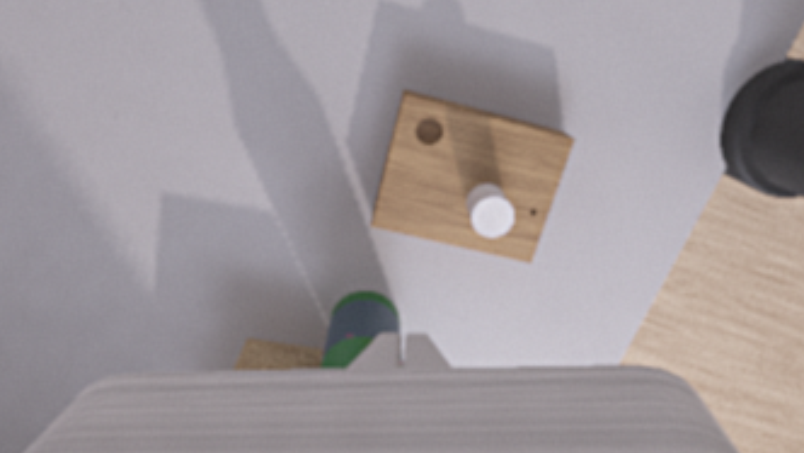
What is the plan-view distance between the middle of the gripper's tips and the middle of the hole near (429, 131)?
0.8 inches

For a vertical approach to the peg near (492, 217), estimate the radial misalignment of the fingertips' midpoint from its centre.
2.7 inches

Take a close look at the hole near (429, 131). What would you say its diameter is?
0.7 inches

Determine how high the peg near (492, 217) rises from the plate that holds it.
1.1 inches

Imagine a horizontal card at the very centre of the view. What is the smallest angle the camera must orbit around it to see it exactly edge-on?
70 deg

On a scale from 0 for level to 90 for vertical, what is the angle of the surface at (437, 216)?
0 deg

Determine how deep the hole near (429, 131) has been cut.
0.4 inches

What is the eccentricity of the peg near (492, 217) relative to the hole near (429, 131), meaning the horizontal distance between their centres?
2.3 inches

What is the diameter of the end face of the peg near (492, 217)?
1.0 inches

